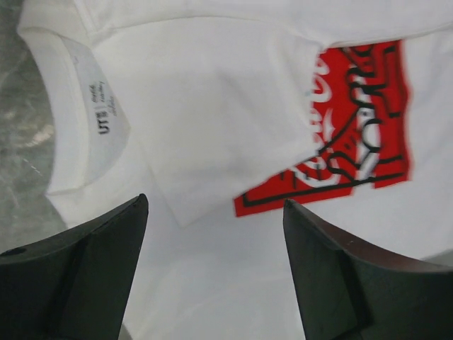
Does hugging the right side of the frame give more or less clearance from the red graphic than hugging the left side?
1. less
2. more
1
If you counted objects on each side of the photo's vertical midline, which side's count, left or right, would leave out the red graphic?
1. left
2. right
1
